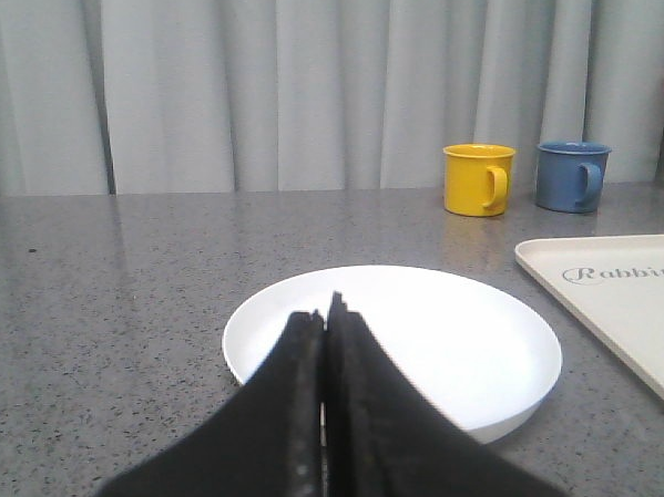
> Which one is closer up, the tray at x=627, y=296 or point x=346, y=248? Tell me briefly.
The tray at x=627, y=296 is closer.
> From the camera's point of view, is point x=395, y=163 more than 33 centimeters away? Answer yes or no.
Yes
> What's the camera depth reading for point x=386, y=112? Tell me briefly.
It's roughly 68.3 centimeters from the lens.
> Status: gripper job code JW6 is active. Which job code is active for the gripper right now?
The active gripper job code is JW6.
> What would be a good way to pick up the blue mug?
Grip it by its handle
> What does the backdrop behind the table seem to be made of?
Pleated fabric, like a curtain
> distance from camera to the round white plate at x=438, y=328? Tell me briefly.
That's 35.4 centimeters.
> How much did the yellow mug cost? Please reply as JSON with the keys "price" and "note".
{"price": null, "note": "The photo can't show what the mug cost."}
